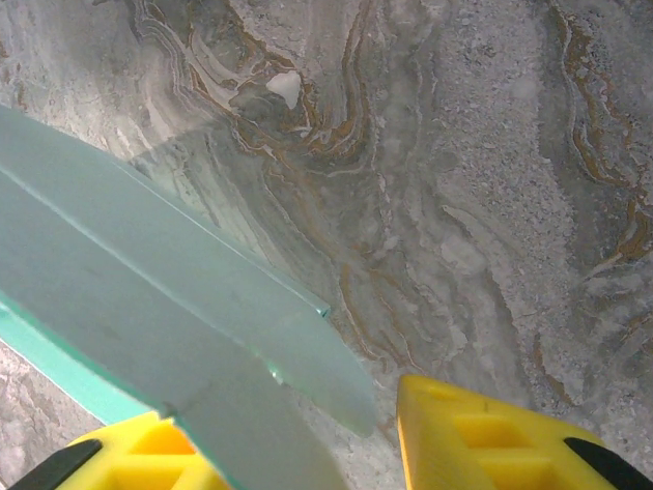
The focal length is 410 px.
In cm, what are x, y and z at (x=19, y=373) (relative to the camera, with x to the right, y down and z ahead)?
(-18.9, 7.9, 24.7)

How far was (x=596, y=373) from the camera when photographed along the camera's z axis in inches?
7.88

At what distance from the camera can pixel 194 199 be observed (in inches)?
9.20

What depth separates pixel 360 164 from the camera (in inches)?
8.67

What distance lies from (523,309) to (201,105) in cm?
21.0

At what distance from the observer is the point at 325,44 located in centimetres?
22.5

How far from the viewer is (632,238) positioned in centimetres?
19.9

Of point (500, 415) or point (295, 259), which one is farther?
point (295, 259)

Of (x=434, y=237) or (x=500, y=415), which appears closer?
(x=500, y=415)

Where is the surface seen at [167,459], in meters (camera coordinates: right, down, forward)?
(-0.024, 0.032, 0.059)

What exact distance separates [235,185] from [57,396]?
0.167m

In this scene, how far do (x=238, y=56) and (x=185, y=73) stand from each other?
3.4cm

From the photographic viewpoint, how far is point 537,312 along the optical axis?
8.07 inches

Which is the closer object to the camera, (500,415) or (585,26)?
(500,415)

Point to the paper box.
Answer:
(203, 317)

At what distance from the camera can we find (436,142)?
0.215 meters

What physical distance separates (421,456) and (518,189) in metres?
0.173

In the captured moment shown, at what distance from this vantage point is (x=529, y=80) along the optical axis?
20.8cm
